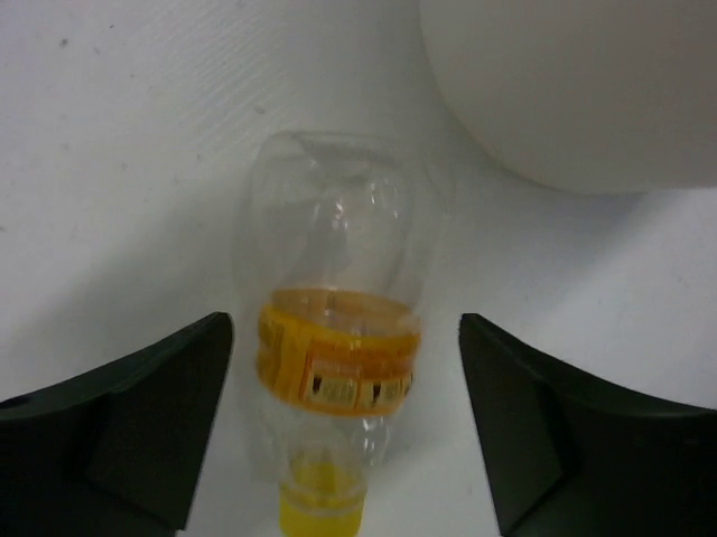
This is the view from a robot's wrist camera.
What's the distance between the point at [238, 468] and the point at [249, 319]?
A: 9.4 centimetres
B: 14.3 centimetres
C: 4.1 centimetres
D: 6.2 centimetres
=> D
What's the length of the vector from the bin at pixel [571, 90] to the point at [575, 302]?
A: 27.5 centimetres
B: 43.6 centimetres
C: 17.3 centimetres
D: 10.9 centimetres
=> D
The point at [575, 302] vs the bin at pixel [571, 90], which is nearer the lens?
A: the point at [575, 302]
B: the bin at pixel [571, 90]
=> B
Report the depth difference of the point at [214, 486] with respect to the point at [25, 81]. Answer in centimeters.
=> 2.6 centimetres
In terms of distance from the camera, does the point at [46, 379] exceed the point at [632, 328]?
A: No
B: Yes
=> A
How far is the point at [238, 468] from where the picture was taken?
A: 17.7 centimetres
B: 11.6 centimetres
=> A
